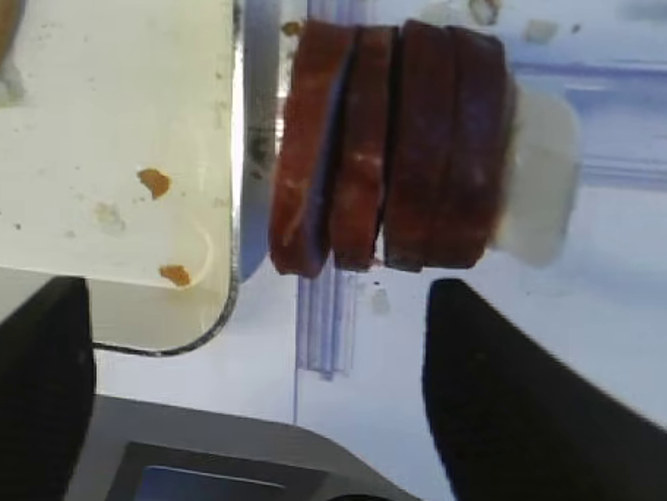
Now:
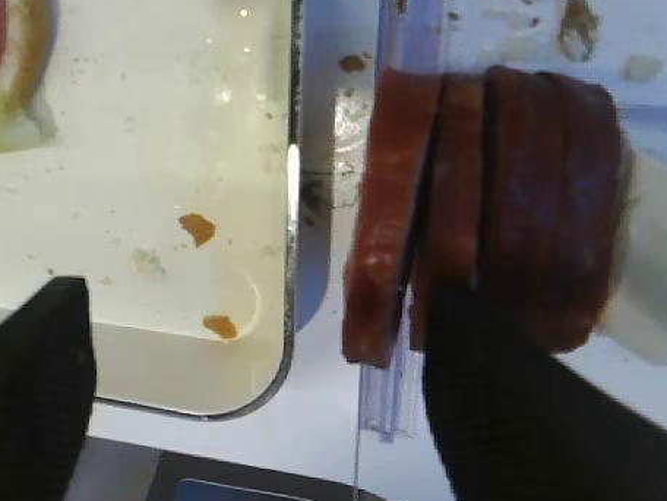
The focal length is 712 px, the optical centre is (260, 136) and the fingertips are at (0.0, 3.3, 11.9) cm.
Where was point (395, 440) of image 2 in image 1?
[334, 378]
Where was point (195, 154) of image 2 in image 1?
[151, 113]
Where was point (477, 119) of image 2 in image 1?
[385, 56]
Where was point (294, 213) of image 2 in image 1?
[239, 163]
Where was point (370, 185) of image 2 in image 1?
[293, 107]
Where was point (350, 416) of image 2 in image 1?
[288, 356]
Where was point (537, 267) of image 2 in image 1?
[434, 182]
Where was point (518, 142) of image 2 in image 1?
[417, 74]
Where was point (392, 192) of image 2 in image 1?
[310, 113]
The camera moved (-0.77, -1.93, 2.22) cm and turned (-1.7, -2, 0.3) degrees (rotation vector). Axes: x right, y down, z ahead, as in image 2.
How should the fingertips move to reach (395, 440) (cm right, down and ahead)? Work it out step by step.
In image 1: (334, 378)
Lens distortion: small
Without the rotation = (334, 378) rotated by (1.7, 2, -0.3) degrees = (360, 355)
Parallax in y = 355 - 440 = -85 px
Pixels from centre = 355 - 136 = 219 px
Depth = (focal length * move down - pixels from centre * move ahead) / parallax = (712 * (-1.93) - 219 * 2.22) / (-85) = (-1374.16 - 486.18) / (-85) = -1860.34 / (-85) = 21.9 cm
Right of the camera = (x - centre x) * depth / focal length = (395 - 260) * 21.9 / 712 = 4.2 cm
Down from the camera = (y - centre y) * depth / focal length = (440 - 136) * 21.9 / 712 = 9.4 cm
Offset = (right, down, depth) - fingertips = (4.2, 9.4, 21.9) - (0.0, 3.3, 11.9) = (4.2, 6.1, 10.0) cm
Would the fingertips close on that exact spot? no
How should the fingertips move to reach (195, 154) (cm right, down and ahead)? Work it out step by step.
In image 1: (151, 113)
Lens distortion: small
Without the rotation = (151, 113) rotated by (1.7, 2, -0.3) degrees = (176, 92)
Parallax in y = 92 - 154 = -62 px
Pixels from centre = 92 - 136 = -44 px
Depth = (focal length * move down - pixels from centre * move ahead) / parallax = (712 * (-1.93) - (-44) * 2.22) / (-62) = (-1374.16 - (-97.68)) / (-62) = -1276.48 / (-62) = 20.6 cm
Right of the camera = (x - centre x) * depth / focal length = (195 - 260) * 20.6 / 712 = -1.9 cm
Down from the camera = (y - centre y) * depth / focal length = (154 - 136) * 20.6 / 712 = 0.5 cm
Offset = (right, down, depth) - fingertips = (-1.9, 0.5, 20.6) - (0.0, 3.3, 11.9) = (-1.9, -2.8, 8.7) cm
Would the fingertips close on that exact spot? no
